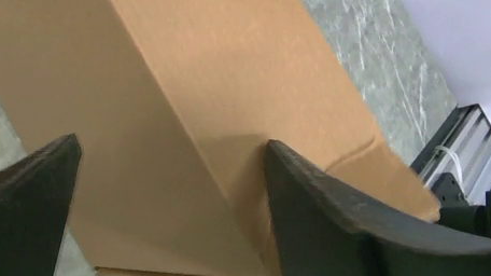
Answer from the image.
[request] Determine the axial distance between the fingertips and the cardboard at (129, 19).
[reply] 3.0 centimeters
[request] What's the lateral misalignment of the cardboard at (129, 19) relative to the jaws?
[reply] left: 1.4 centimeters
